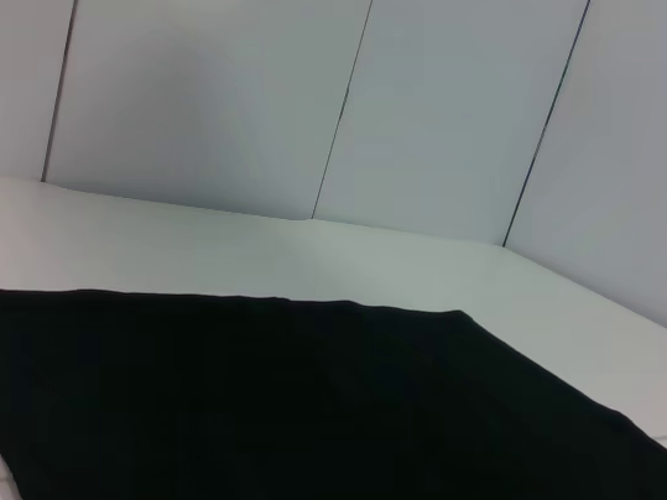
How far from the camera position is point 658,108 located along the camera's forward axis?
1.13 m

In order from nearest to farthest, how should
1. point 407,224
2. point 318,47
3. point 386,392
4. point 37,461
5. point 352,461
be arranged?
point 37,461 < point 352,461 < point 386,392 < point 318,47 < point 407,224

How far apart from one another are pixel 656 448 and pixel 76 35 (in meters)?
0.74

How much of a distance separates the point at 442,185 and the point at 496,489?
0.79 meters

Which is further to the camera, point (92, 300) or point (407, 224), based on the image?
point (407, 224)

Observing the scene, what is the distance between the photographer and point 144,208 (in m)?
0.94

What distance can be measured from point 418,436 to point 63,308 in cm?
28.4

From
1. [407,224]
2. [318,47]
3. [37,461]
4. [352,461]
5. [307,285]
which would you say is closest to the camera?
[37,461]

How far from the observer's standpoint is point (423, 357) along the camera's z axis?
0.69 meters

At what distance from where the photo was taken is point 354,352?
65.7 cm

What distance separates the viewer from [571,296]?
1.12 meters

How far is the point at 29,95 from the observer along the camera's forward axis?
87.6 cm

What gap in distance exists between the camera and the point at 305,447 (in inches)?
18.84

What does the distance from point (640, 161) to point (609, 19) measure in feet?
0.78

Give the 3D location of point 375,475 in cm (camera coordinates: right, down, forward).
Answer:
(2.6, 13.9, 47.0)

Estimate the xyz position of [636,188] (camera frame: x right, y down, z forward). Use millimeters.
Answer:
(452, -92, 1152)

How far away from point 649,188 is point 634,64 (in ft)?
0.64

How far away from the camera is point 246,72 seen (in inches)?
39.30

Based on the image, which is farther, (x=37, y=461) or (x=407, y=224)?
(x=407, y=224)

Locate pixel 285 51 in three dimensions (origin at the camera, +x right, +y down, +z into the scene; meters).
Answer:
(-0.065, -0.269, 1.015)

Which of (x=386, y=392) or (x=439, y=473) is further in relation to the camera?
(x=386, y=392)

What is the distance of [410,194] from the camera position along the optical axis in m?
1.21

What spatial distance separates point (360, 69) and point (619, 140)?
42.0 centimetres
